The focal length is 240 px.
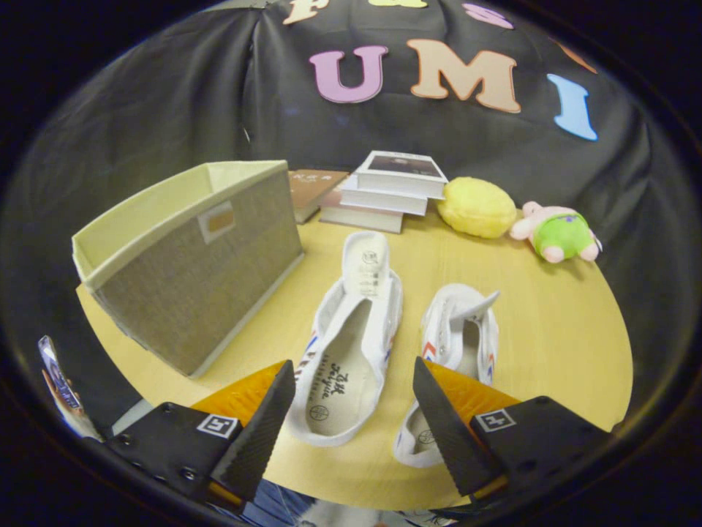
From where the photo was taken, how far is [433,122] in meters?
0.63

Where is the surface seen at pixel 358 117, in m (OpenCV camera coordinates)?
(0.024, -0.605, 0.714)

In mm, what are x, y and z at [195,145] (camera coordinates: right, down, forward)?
(-634, -560, 707)

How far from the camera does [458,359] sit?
0.16 metres

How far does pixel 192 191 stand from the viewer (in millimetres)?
327

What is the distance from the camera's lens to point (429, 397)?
102 mm

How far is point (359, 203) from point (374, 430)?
413 mm

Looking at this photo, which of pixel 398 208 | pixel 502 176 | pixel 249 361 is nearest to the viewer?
pixel 249 361

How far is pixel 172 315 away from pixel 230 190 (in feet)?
0.48

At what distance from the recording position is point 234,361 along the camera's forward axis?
0.23 meters

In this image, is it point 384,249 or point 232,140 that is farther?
point 232,140

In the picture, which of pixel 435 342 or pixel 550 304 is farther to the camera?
pixel 550 304

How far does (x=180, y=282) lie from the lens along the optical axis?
0.578ft

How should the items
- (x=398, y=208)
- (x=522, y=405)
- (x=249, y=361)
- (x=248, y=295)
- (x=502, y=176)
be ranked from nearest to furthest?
1. (x=522, y=405)
2. (x=249, y=361)
3. (x=248, y=295)
4. (x=398, y=208)
5. (x=502, y=176)

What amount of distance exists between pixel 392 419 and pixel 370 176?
0.42m

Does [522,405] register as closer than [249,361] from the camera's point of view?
Yes

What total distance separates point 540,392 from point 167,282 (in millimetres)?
418

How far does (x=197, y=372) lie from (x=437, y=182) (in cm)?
49.0

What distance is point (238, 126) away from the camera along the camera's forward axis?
2.685ft

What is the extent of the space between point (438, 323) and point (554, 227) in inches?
13.84

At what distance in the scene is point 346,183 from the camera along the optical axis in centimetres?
46.0

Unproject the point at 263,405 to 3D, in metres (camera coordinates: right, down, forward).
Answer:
(-0.039, 0.070, 0.082)

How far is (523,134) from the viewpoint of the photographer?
0.50 metres
